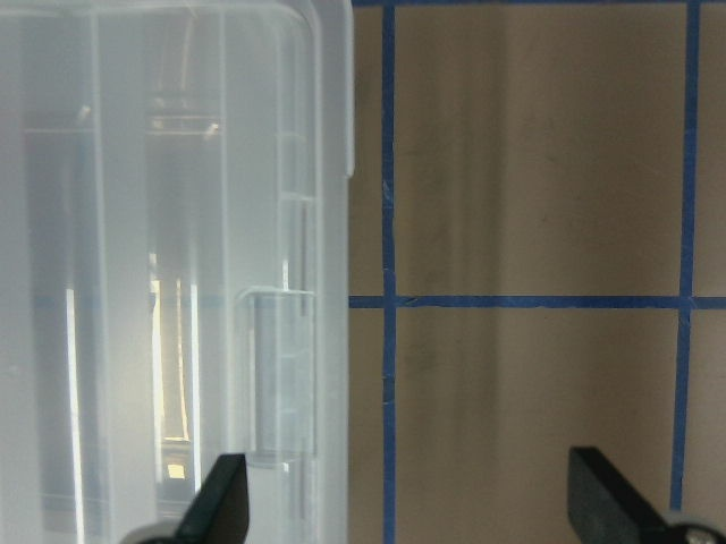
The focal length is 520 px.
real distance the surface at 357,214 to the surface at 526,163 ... 142 mm
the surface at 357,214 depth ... 427 mm
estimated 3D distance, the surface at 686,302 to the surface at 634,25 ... 224 mm
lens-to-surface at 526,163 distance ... 420 mm
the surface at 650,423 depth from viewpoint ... 430 mm
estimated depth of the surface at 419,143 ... 421 mm
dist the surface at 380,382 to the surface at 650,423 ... 225 mm
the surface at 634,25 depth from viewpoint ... 410 mm
